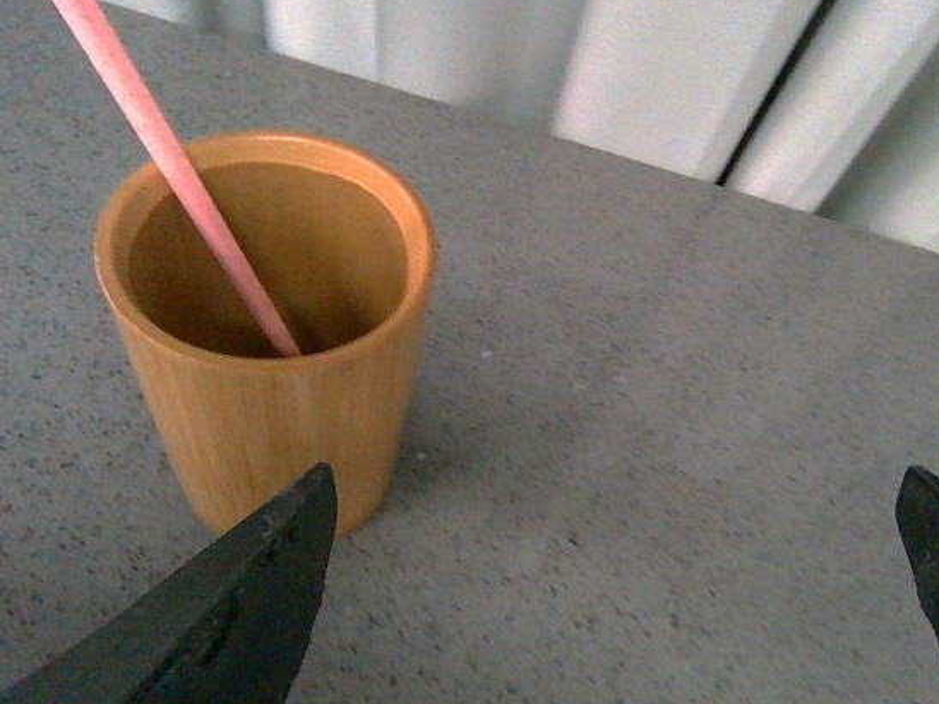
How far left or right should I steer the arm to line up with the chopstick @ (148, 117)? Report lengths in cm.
Left: 10.9 cm.
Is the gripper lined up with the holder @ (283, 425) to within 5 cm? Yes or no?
No.
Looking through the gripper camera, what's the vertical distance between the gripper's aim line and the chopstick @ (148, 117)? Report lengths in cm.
Up: 3.1 cm.
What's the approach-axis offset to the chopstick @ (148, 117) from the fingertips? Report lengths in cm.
Approx. 9.7 cm.
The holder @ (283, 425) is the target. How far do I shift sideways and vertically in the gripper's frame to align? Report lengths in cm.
Left: 7.5 cm, down: 3.6 cm.
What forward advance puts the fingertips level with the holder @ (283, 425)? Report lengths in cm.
Approx. 6.0 cm.
